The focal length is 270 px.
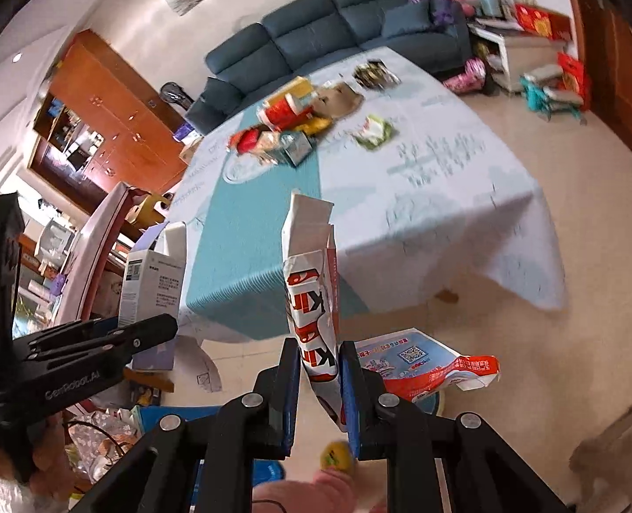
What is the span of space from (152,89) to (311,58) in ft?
5.379

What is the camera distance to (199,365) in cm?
52.6

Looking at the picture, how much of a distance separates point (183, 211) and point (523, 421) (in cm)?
108.2

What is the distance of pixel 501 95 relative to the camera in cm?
120.1

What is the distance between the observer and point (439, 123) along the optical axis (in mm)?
325

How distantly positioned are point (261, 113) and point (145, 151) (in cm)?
260.7

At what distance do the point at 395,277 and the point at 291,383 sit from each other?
0.271m

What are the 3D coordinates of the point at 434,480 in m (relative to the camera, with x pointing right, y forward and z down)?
(0.027, 0.040, 0.049)

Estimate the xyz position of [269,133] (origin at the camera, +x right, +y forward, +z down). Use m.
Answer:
(-0.083, 0.443, -0.221)

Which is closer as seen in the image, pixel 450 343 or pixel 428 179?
pixel 428 179

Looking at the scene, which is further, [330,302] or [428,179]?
[428,179]

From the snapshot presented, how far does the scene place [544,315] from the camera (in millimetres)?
615

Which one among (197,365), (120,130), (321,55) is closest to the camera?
(197,365)

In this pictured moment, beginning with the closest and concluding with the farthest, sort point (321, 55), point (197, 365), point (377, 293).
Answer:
point (377, 293)
point (197, 365)
point (321, 55)

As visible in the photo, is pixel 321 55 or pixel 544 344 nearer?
pixel 544 344

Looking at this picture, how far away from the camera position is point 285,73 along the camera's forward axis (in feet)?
5.980

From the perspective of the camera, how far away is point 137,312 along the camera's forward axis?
0.498 feet

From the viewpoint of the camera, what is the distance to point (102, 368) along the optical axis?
8.9 centimetres

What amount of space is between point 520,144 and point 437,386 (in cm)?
144.5

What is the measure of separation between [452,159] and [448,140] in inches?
1.70

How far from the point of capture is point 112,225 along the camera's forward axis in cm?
103.7

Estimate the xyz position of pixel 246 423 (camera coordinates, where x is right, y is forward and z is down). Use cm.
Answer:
(-2.0, 6.3, 4.7)

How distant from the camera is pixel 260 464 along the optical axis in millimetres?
718
